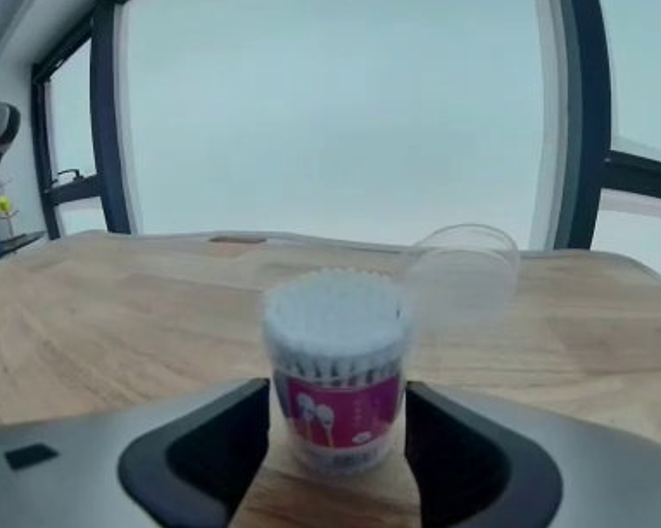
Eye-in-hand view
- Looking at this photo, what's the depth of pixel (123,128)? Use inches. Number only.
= 34.9
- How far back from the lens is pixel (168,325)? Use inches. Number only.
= 8.1
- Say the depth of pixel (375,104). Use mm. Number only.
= 638
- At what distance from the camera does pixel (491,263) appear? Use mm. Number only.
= 303
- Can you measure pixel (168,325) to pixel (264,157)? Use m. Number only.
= 0.691
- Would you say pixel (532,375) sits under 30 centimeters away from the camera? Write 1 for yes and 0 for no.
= 1
